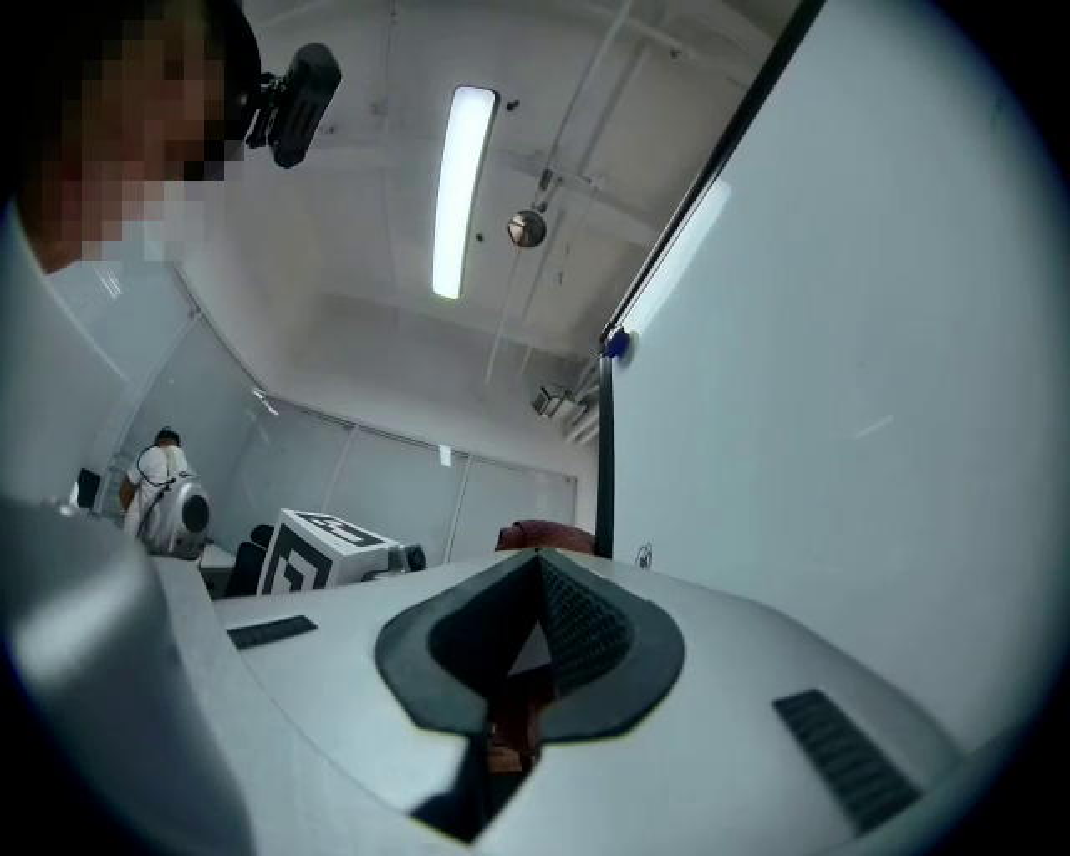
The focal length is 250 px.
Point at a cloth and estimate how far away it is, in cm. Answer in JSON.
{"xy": [544, 537], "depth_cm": 14.6}
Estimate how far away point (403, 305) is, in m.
2.64
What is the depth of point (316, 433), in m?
2.09
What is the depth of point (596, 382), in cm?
233.8
